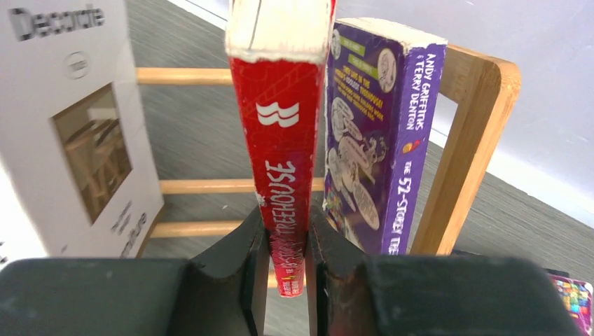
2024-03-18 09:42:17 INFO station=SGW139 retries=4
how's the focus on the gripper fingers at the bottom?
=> a bit soft and blurry
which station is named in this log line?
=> the station in the log line is SGW139.
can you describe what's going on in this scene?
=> a dark gripper is holding a red book by its lower end, in front of a wooden rack with slats. a purple book stands in the rack to the right, and a white item with writing on it is on the left. the surface behind is grey, with a pale strip towards the upper right.
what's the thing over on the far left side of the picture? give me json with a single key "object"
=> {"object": "white book or box with 'Decorate' printed on it"}
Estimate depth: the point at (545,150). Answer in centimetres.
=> Close to 36.6 centimetres.
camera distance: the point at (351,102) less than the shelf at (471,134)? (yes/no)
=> No
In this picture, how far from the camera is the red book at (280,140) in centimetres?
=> It's roughly 7.0 centimetres from the lens.
